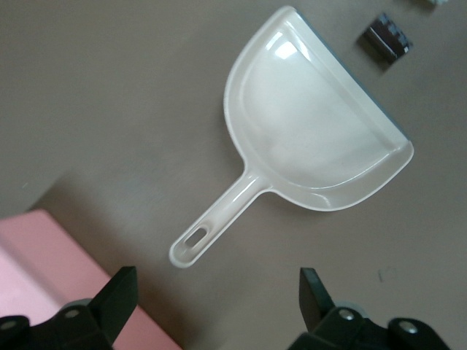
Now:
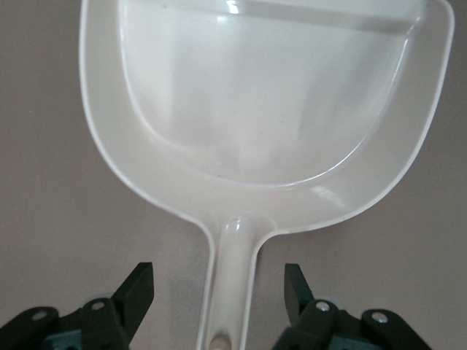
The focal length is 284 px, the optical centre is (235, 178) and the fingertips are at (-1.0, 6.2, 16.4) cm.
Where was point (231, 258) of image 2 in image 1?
[244, 188]
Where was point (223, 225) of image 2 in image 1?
[250, 173]
